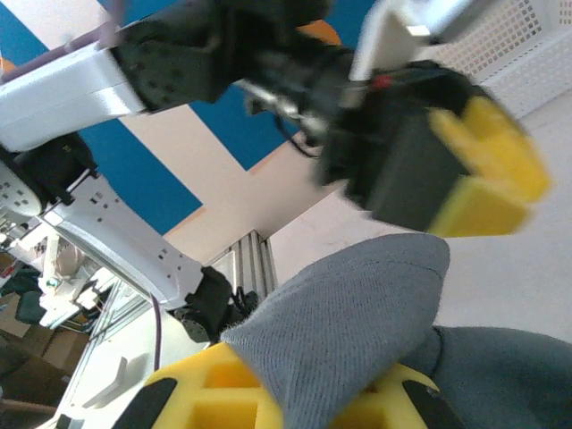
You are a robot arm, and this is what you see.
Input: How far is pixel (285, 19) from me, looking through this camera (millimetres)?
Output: Around 198 mm.
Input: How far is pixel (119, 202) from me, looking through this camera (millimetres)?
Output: Around 434 mm.
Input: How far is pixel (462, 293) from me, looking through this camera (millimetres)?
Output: Around 395 mm.
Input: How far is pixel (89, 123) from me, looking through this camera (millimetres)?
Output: Around 289 mm.
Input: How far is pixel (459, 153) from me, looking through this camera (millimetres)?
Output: Around 142 mm.
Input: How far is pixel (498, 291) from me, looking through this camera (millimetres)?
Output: Around 371 mm.
